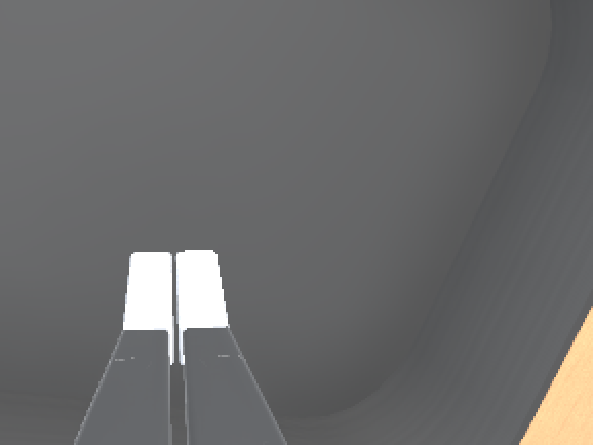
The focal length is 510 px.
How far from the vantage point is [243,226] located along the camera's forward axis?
0.144 metres

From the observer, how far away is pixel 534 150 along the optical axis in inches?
7.06

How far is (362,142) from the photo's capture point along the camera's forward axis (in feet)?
0.503

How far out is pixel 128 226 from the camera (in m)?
0.125

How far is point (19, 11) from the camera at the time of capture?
91mm

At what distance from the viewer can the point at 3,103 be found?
97mm
